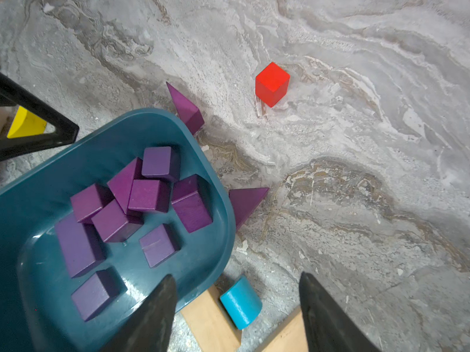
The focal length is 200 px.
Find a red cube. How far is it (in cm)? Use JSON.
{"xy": [272, 79], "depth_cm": 23.3}
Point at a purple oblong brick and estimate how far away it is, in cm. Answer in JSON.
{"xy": [84, 255], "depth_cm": 20.8}
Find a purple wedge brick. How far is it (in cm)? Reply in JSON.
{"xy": [117, 225], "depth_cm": 20.1}
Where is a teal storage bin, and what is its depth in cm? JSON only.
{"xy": [23, 314], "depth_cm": 20.4}
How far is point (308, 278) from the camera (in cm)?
8.7
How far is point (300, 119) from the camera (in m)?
0.249
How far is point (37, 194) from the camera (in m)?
0.202
